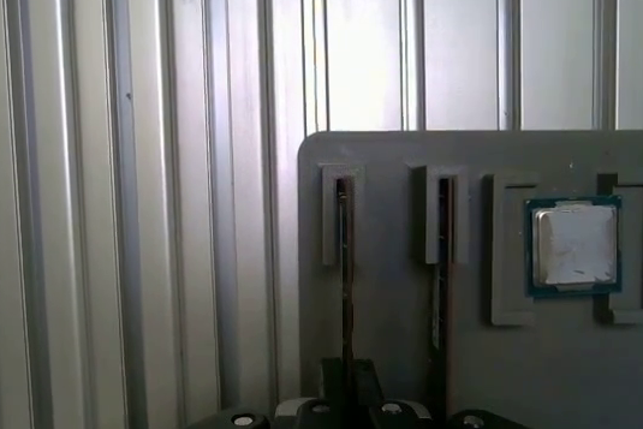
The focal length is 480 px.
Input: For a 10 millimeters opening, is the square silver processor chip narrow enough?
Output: No.
